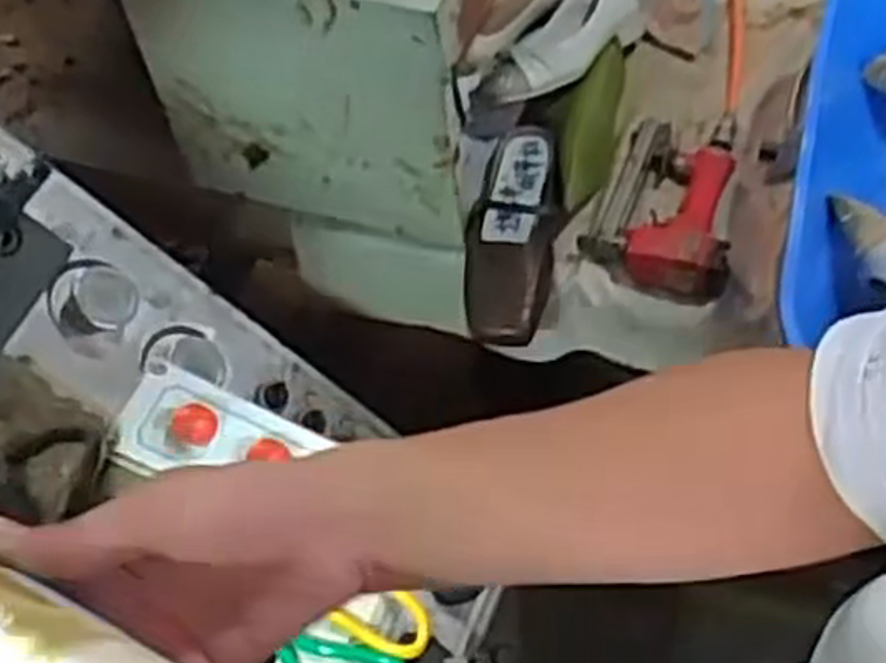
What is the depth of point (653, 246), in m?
1.098
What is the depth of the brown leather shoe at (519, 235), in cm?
111.8
